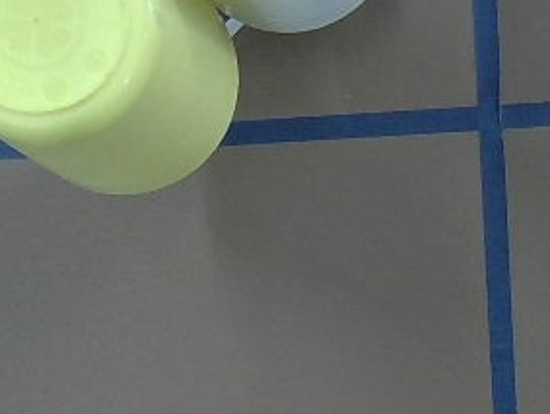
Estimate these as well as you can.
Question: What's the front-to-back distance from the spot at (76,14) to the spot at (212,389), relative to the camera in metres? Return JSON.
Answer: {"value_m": 0.15}

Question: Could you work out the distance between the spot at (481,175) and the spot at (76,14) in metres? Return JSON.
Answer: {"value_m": 0.19}

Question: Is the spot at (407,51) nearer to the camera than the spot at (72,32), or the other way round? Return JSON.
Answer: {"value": "spot at (72,32)"}

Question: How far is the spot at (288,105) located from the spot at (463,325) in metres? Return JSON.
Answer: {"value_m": 0.11}

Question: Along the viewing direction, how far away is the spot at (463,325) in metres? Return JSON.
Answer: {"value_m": 0.36}

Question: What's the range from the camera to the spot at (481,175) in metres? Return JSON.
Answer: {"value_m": 0.36}

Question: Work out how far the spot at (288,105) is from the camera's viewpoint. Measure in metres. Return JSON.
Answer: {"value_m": 0.38}

